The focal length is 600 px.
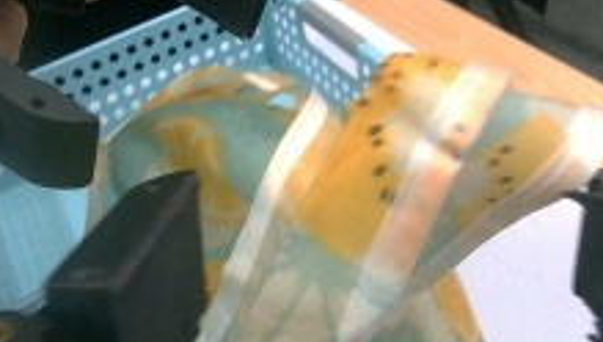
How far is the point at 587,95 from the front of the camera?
494mm

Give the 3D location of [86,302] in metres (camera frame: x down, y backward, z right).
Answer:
(0.014, -0.066, -0.023)

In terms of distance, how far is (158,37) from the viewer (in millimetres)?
496

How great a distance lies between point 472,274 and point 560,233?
0.214 ft

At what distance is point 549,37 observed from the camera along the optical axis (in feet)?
5.142

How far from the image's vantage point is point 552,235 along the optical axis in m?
0.370

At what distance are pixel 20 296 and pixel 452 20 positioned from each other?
18.01 inches

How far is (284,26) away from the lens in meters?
0.514

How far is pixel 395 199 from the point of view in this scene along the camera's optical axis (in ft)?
0.302

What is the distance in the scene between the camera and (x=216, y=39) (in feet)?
1.713

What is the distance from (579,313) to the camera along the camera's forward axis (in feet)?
1.099

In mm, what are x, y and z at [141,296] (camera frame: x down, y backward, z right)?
(15, -73, -19)

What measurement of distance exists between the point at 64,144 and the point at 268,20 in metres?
0.421

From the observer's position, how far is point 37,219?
0.466 meters

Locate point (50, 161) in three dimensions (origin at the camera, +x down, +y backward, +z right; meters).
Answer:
(-0.002, -0.133, -0.054)

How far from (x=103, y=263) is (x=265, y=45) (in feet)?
1.625
